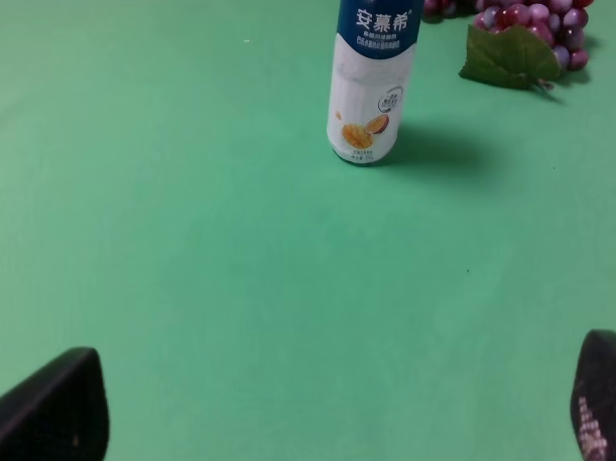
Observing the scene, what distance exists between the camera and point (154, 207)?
38.8cm

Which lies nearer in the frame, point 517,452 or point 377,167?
point 517,452

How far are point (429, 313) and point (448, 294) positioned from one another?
17mm

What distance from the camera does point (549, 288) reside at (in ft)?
1.187

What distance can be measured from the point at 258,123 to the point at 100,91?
0.118 metres

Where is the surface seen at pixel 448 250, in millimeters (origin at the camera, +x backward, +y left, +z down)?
(-375, -86, 12)

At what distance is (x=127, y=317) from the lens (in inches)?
13.66

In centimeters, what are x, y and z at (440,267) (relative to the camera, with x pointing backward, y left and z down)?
(-36.8, -7.9, 2.2)

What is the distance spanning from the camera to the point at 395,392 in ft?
1.070

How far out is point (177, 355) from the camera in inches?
13.20

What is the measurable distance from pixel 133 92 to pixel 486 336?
0.960ft

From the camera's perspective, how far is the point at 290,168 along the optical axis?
0.407 meters

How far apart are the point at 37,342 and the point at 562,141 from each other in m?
0.356

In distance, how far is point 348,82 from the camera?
1.151 feet

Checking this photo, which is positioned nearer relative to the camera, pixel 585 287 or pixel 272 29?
pixel 585 287

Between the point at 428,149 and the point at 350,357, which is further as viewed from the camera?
the point at 428,149

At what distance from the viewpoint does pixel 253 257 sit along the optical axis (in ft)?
1.213

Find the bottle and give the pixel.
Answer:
(371, 90)
